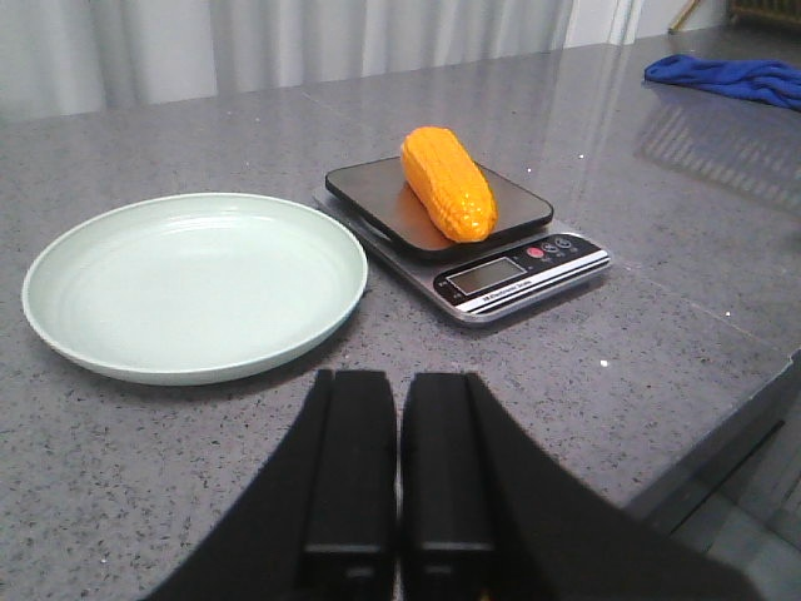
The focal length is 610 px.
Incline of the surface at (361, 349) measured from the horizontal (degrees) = 0
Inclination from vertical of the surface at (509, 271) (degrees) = 88
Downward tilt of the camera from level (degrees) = 35
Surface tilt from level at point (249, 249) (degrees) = 4
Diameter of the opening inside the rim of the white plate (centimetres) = 19.2
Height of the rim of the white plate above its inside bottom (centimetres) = 2.2
